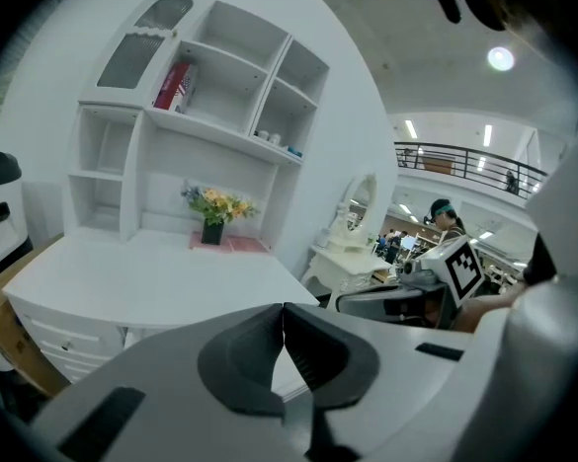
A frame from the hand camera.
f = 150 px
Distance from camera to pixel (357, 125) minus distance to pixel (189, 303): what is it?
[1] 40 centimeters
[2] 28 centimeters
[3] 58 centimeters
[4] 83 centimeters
[4]
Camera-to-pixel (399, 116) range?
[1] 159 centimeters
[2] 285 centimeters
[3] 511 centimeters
[2]
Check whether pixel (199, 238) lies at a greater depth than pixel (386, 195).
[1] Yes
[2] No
[2]
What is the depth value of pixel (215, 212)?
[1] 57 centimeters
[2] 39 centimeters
[1]
